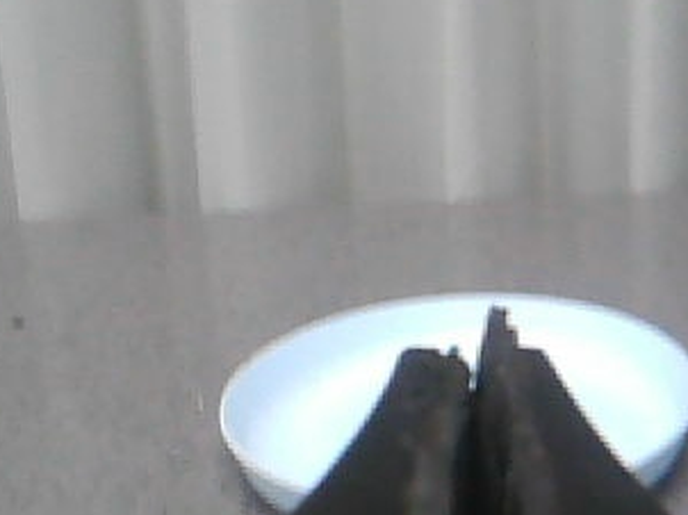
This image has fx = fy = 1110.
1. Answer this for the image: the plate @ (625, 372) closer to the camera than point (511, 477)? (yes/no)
No.
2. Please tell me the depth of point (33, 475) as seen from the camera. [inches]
17.3 in.
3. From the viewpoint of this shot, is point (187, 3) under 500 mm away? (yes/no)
No.
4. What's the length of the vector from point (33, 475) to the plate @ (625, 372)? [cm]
23.3 cm.
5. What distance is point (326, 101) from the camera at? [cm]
76.8 cm.
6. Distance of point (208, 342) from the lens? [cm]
55.7 cm.
